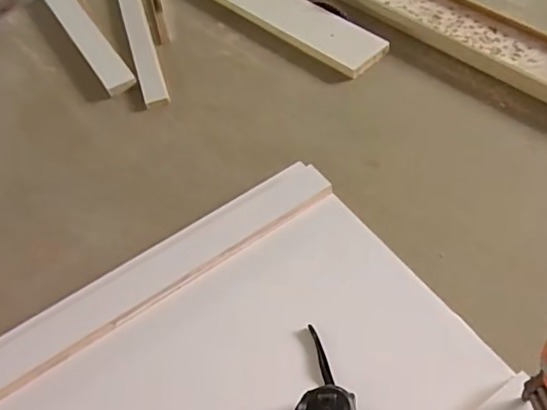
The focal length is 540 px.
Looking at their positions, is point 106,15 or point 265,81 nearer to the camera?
point 265,81

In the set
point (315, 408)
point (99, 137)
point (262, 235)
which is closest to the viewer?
point (315, 408)

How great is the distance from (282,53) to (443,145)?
0.344m

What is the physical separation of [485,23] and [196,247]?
0.620 meters

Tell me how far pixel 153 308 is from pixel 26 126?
0.435m

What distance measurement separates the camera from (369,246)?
0.670 meters

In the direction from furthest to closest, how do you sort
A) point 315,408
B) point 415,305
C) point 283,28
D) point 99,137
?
point 283,28 > point 99,137 > point 415,305 > point 315,408

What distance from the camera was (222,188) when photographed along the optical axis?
0.812 meters

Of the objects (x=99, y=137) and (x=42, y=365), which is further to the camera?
(x=99, y=137)

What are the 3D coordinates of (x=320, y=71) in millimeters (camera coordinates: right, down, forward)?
(81, -221, 913)

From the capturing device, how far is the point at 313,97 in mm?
882

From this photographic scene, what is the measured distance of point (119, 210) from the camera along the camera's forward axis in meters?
0.787

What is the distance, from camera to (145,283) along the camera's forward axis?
0.668m

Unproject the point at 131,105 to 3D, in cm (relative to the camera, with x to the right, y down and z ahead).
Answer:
(-22.6, -15.8, 91.9)

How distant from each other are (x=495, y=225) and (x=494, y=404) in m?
0.245

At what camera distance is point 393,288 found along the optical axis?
63.5cm

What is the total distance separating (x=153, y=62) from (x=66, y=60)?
156 mm

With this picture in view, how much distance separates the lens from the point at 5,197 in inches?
32.44

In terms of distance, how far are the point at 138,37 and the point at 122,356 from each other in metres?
0.604

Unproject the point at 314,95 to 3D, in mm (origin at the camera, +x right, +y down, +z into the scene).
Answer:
(69, -174, 885)

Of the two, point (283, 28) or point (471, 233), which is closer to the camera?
point (471, 233)

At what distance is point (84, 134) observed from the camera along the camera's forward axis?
0.884 metres

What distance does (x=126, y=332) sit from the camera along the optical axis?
65.1 centimetres
